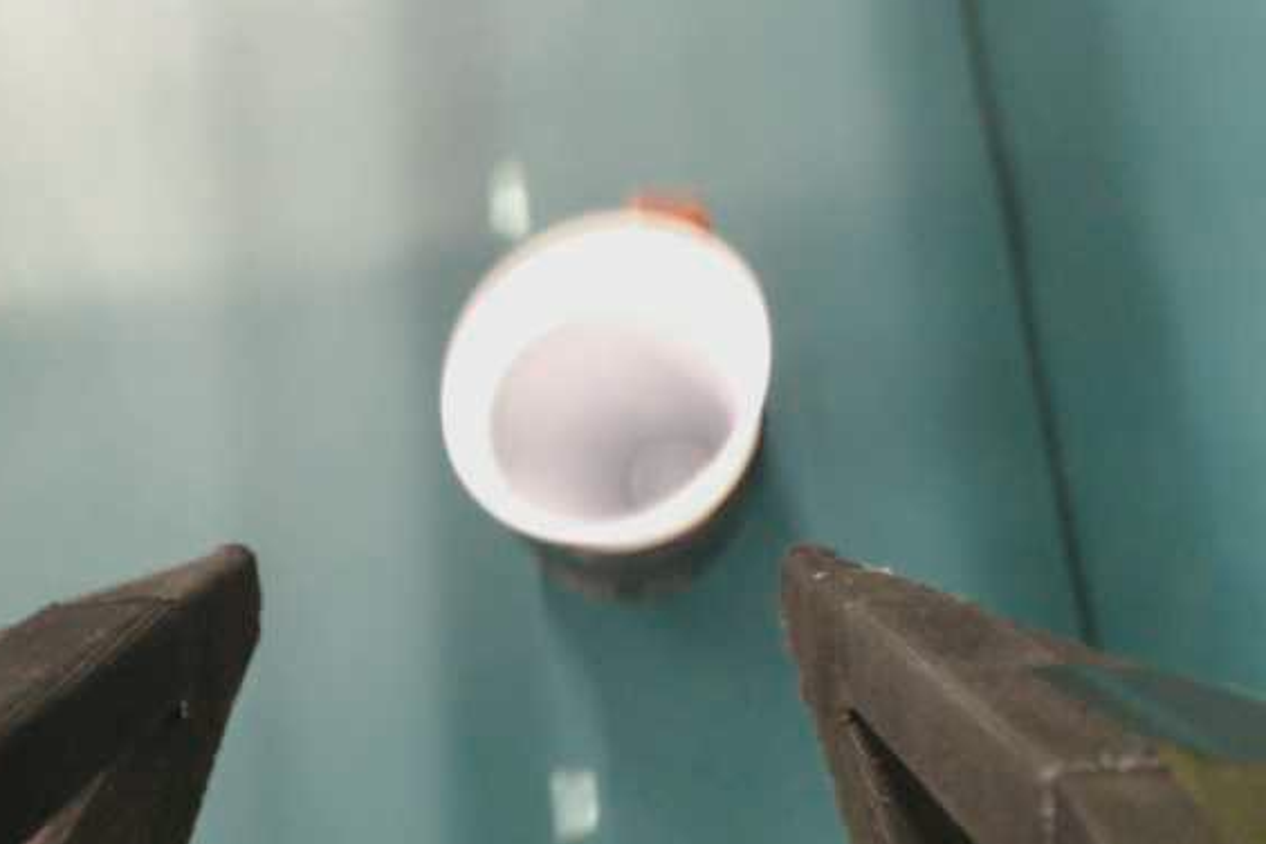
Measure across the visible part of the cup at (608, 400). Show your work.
Physical span ≈ 8.2 cm
Edges: (441, 400), (764, 400)
Span in the image = 764 − 441 = 323 px
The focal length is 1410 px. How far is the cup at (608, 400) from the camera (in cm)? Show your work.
Distance = focal length × physical span / span in the image = 1410 × 8.2 / 323 = 35.8 cm
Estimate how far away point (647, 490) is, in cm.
42.0
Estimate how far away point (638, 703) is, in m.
0.415
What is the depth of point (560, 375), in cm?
38.0
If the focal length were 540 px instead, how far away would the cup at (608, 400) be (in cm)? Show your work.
Distance = focal length × physical span / span in the image = 540 × 8.2 / 323 = 13.7 cm
